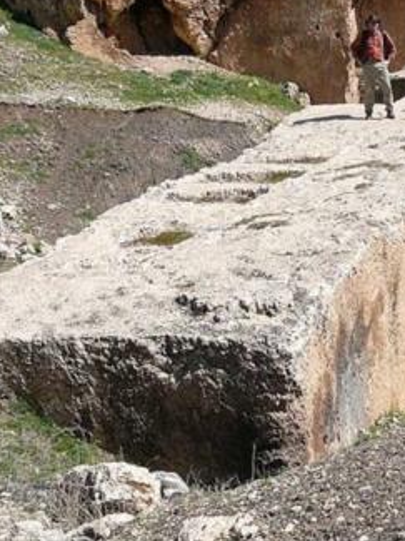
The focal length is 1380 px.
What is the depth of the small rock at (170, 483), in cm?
626.8
